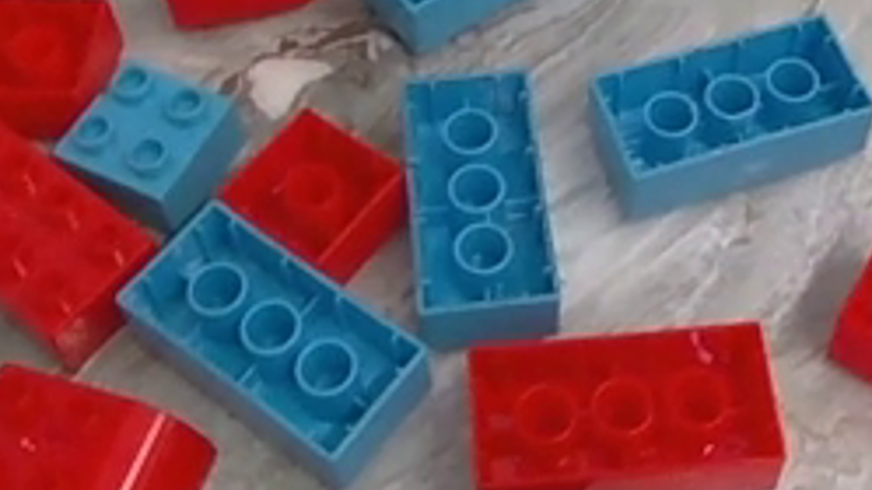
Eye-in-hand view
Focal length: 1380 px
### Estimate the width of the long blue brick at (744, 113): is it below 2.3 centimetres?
No.

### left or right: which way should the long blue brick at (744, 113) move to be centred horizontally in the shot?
Left.

